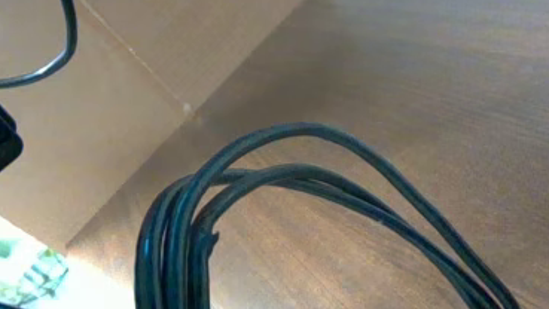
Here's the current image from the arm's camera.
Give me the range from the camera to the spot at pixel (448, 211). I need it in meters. About 0.472 meters.
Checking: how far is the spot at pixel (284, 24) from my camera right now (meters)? About 1.044 meters.
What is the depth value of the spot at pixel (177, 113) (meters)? About 1.010 meters.
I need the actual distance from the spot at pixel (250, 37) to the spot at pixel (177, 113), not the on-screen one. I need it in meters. About 0.224 meters.
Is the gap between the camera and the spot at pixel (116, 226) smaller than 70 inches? Yes.
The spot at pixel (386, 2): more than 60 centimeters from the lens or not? Yes.
